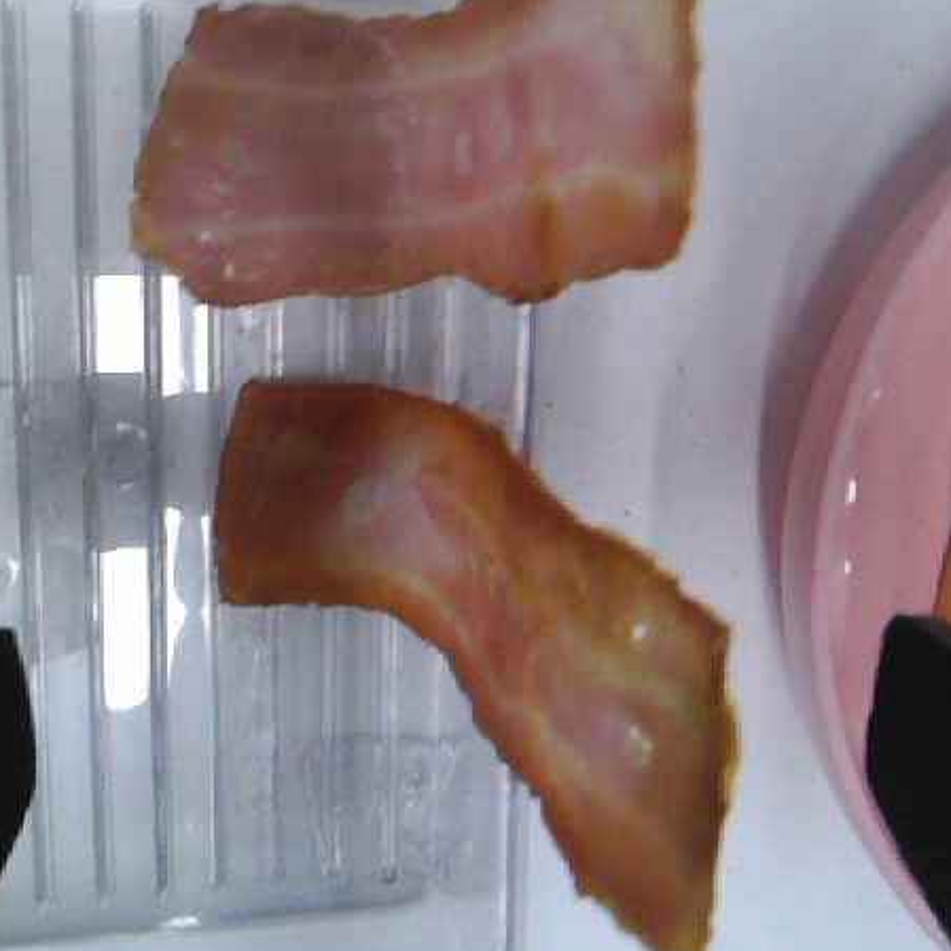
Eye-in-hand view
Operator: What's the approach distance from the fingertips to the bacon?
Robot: 40 millimetres
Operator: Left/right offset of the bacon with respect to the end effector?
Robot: 5 millimetres right
